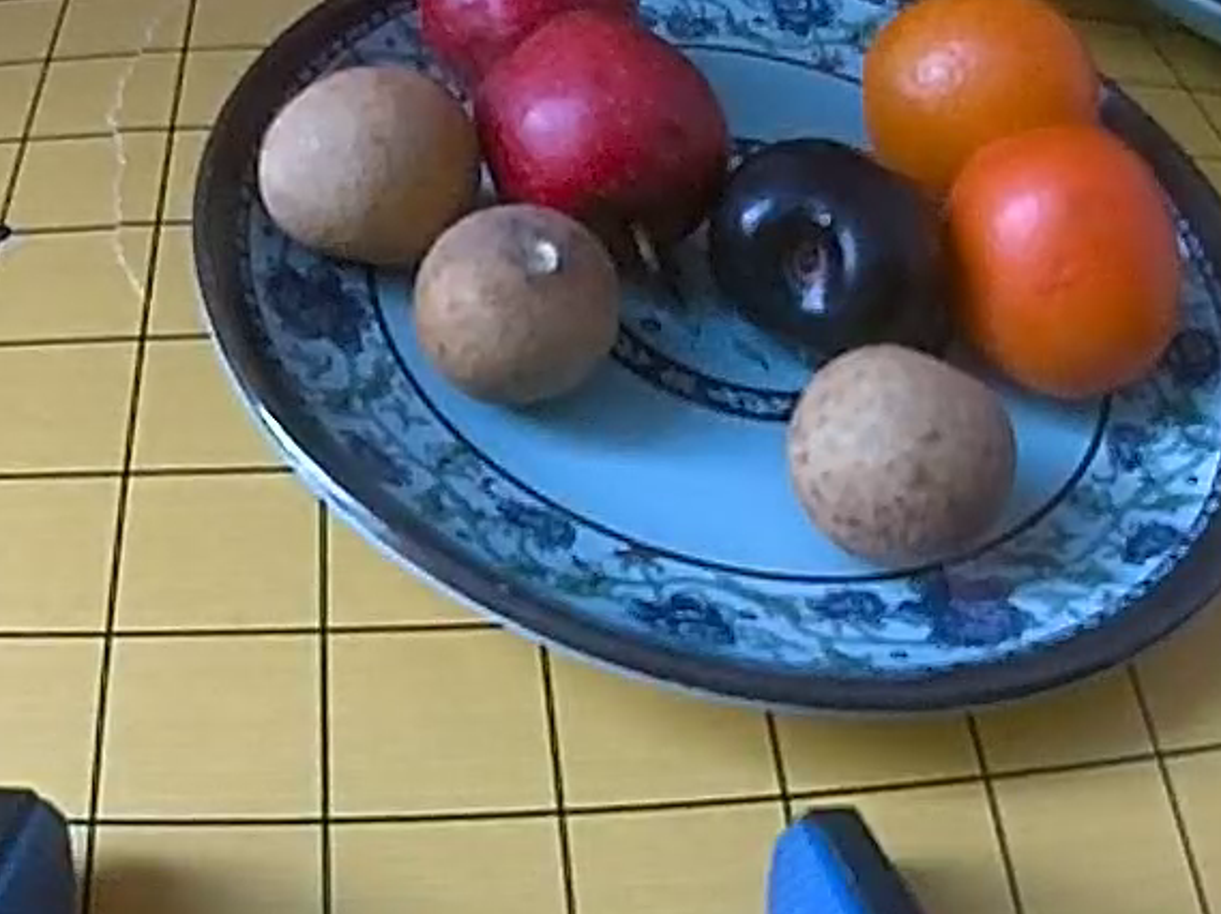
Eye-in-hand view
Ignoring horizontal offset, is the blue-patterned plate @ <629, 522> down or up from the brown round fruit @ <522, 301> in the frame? down
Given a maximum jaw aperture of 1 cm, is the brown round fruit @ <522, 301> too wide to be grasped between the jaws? Yes
